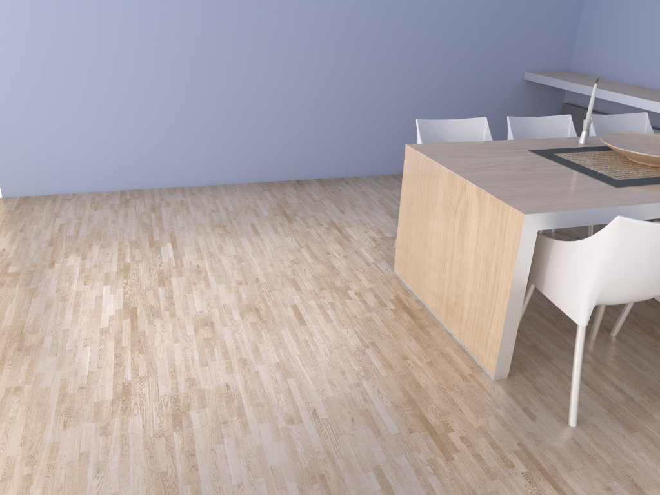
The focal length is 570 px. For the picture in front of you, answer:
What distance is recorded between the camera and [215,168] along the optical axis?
4.37 m

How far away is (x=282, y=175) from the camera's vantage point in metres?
4.56

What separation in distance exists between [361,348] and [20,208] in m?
2.67

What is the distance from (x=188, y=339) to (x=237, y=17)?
2.50m

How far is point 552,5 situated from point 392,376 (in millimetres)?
3788

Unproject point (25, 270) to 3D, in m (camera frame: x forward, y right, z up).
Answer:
(3.02, -1.61, -0.12)

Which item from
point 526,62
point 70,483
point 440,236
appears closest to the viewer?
point 70,483

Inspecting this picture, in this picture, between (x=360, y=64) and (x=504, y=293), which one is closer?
(x=504, y=293)

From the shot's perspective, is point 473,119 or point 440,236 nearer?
point 440,236

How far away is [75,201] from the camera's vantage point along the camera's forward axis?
3.98 meters

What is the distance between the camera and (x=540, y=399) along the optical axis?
7.26ft

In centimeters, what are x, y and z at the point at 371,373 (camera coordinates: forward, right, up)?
(232, 17, -51)

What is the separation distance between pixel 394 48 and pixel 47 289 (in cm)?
303

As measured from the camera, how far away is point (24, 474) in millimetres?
1782

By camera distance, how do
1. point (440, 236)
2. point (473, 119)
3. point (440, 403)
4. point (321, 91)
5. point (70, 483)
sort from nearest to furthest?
point (70, 483), point (440, 403), point (440, 236), point (473, 119), point (321, 91)

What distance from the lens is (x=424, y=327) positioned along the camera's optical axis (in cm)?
266

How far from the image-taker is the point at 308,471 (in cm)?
184

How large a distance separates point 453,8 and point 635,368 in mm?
3128

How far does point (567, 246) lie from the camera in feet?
6.74

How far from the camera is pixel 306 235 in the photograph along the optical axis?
141 inches

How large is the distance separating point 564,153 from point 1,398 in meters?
2.68

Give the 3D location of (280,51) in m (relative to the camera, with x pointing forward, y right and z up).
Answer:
(4.17, -0.36, 1.43)

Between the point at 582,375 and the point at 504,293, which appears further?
the point at 582,375
